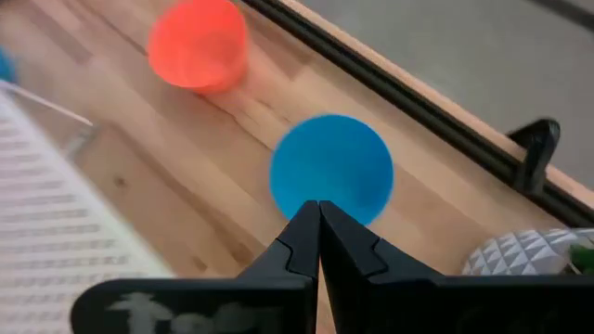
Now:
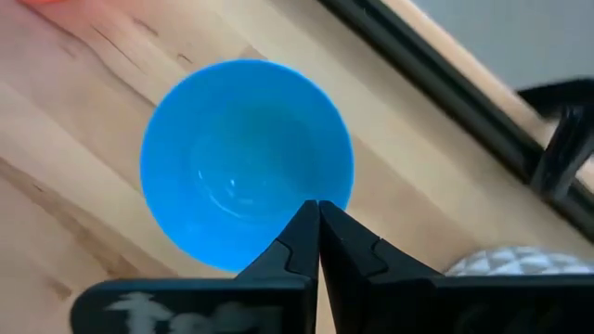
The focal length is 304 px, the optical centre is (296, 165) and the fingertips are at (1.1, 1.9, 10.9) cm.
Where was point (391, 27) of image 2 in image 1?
[407, 94]
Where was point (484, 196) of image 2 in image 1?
[486, 198]
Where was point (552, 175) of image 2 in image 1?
[528, 177]
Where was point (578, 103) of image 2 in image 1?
[538, 133]
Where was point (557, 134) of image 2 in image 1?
[527, 151]
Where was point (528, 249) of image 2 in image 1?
[527, 234]
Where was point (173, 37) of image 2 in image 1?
[279, 109]
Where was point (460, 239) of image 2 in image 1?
[476, 231]
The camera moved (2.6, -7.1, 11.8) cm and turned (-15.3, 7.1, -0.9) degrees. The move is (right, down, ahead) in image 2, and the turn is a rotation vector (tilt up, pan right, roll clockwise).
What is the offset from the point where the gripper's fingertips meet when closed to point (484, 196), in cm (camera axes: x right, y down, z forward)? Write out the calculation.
In image 1: (486, 198)
Lens distortion: small
Without the rotation = (486, 198) rotated by (15.3, -7.1, 0.9) degrees = (438, 119)
Parallax in y = 119 − 196 = -77 px
Pixels from centre = 119 − 165 = -46 px
Depth = (focal length × move down − pixels from centre × move ahead) ÷ parallax = (304 × (-7.1) − (-46) × 11.8) ÷ (-77) = (-2158.4 − (-542.8)) ÷ (-77) = -1615.6 ÷ (-77) = 21.0 cm
Right of the camera ≈ 13.2 cm
Down from the camera ≈ 2.1 cm
From the fingertips = (right, down, depth) − fingertips = (13.2, 2.1, 21.0) − (1.1, 1.9, 10.9) = (12.1, 0.2, 10.1) cm
Between the fingers? no
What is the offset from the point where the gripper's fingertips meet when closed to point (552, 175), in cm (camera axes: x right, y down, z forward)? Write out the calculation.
In image 1: (528, 177)
Lens distortion: small
Without the rotation = (528, 177) rotated by (15.3, -7.1, 0.9) degrees = (478, 100)
Parallax in y = 100 − 175 = -75 px
Pixels from centre = 100 − 165 = -65 px
Depth = (focal length × move down − pixels from centre × move ahead) ÷ parallax = (304 × (-7.1) − (-65) × 11.8) ÷ (-75) = (-2158.4 − (-767)) ÷ (-75) = -1391.4 ÷ (-75) = 18.6 cm
Right of the camera ≈ 16.0 cm
Down from the camera ≈ 0.6 cm
From the fingertips = (right, down, depth) − fingertips = (16.0, 0.6, 18.6) − (1.1, 1.9, 10.9) = (14.9, -1.3, 7.7) cm
Between the fingers? no
